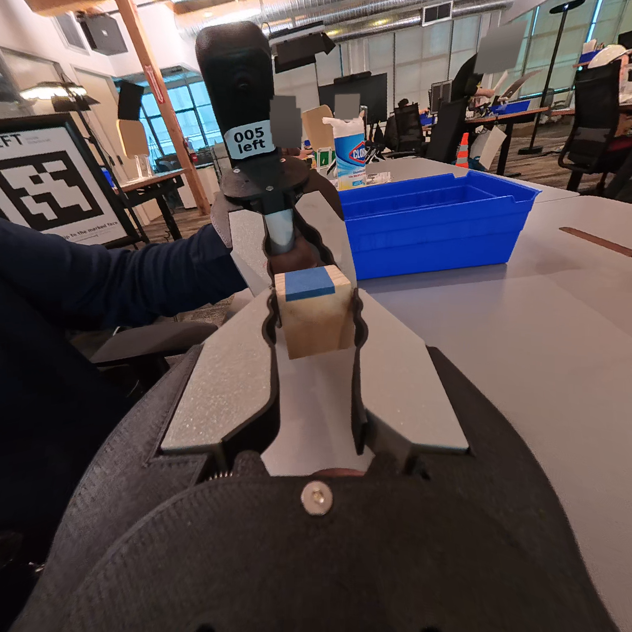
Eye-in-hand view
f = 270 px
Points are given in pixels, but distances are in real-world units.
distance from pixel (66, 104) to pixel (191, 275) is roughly 187 cm
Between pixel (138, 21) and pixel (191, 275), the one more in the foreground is pixel (191, 275).
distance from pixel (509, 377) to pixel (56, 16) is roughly 659 cm
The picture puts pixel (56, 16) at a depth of 366 cm.
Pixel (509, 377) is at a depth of 24 cm.
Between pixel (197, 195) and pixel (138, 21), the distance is 214 cm.
